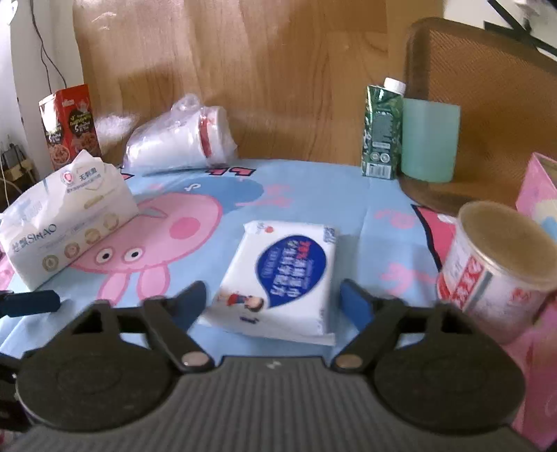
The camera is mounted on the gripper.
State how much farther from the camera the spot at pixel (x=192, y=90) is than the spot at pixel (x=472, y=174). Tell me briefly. Just about 0.106 m.
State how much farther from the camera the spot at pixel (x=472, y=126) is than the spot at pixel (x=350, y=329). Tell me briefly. Just about 0.132 m.
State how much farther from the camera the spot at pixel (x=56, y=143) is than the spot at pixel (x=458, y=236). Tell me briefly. Just about 0.221 m.
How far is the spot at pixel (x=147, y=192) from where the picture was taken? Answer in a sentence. The depth is 0.298 m.
